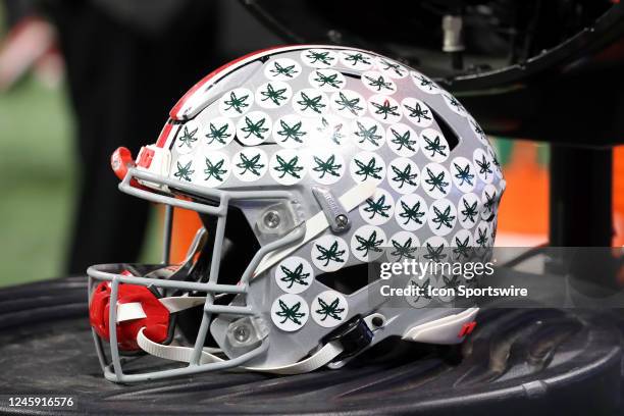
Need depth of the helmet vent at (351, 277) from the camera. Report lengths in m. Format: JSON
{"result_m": 1.417}
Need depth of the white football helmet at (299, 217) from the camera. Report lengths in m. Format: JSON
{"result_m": 1.395}
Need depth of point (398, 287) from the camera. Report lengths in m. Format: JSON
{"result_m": 1.427}
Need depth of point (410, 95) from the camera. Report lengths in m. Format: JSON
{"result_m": 1.449}
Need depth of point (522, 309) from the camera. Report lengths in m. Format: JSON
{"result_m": 1.618}
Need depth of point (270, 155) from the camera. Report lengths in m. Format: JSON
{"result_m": 1.394}
